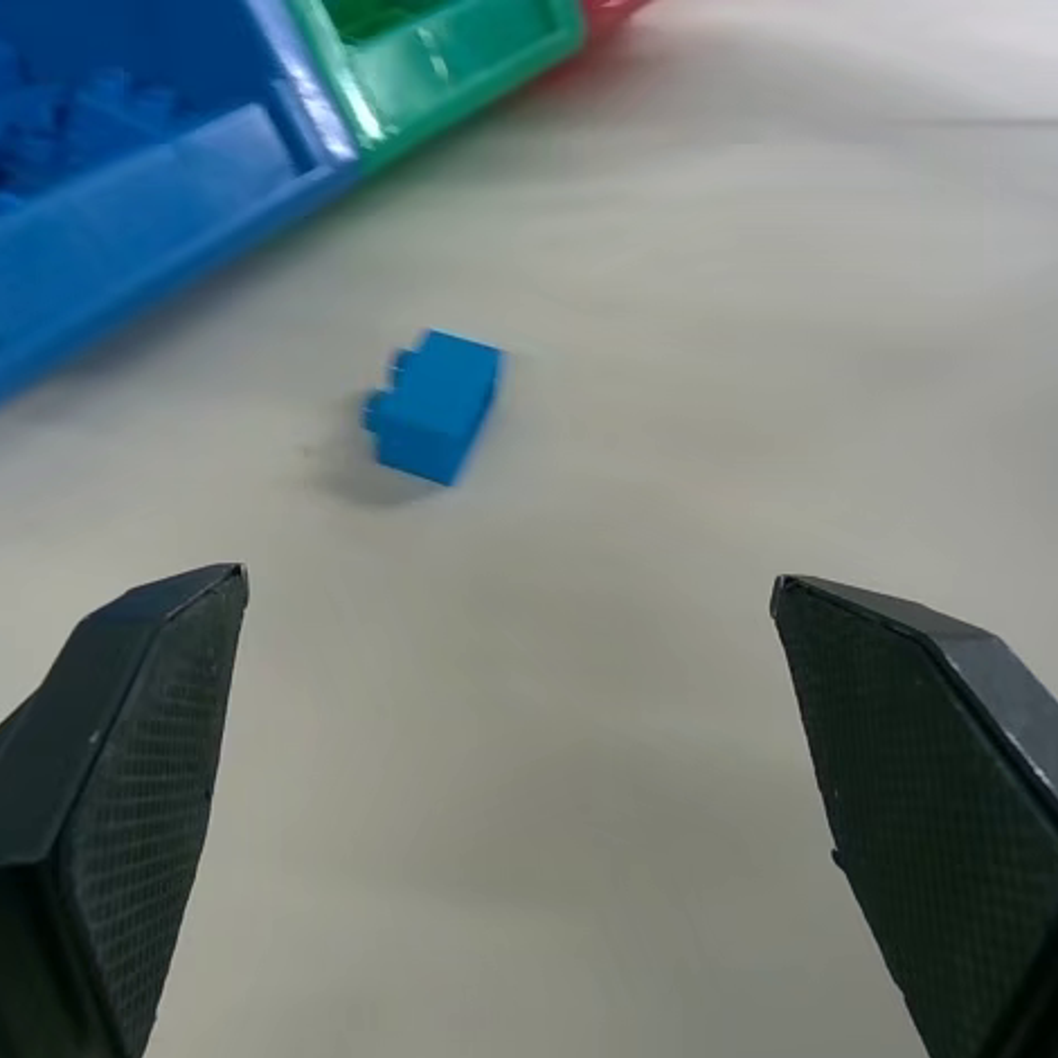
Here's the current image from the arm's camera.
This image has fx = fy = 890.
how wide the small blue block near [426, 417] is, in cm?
2.2
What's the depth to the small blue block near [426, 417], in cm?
18.2
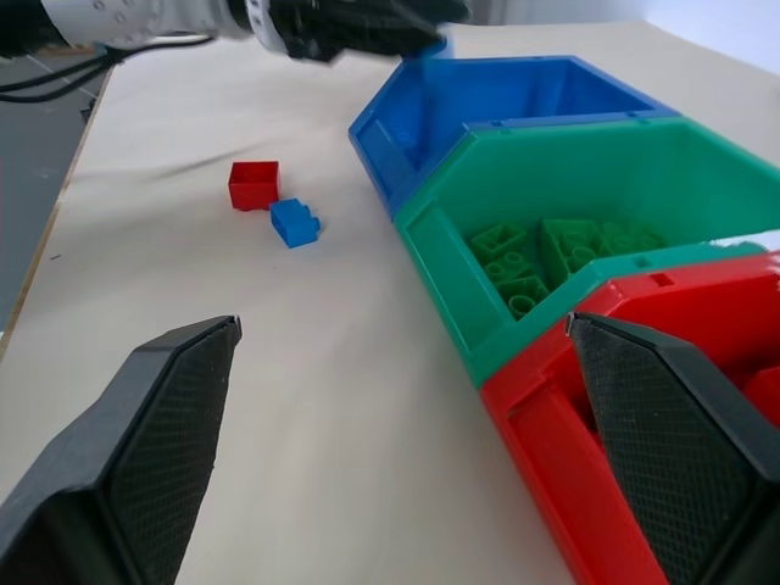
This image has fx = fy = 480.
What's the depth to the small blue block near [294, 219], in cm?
30.0
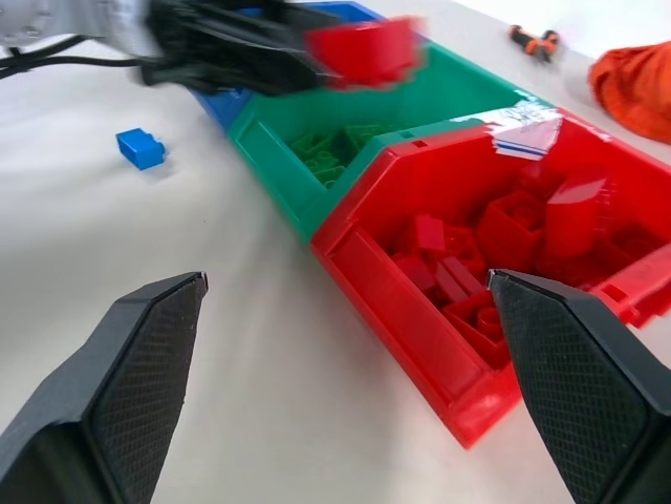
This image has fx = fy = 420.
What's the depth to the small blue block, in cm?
29.8
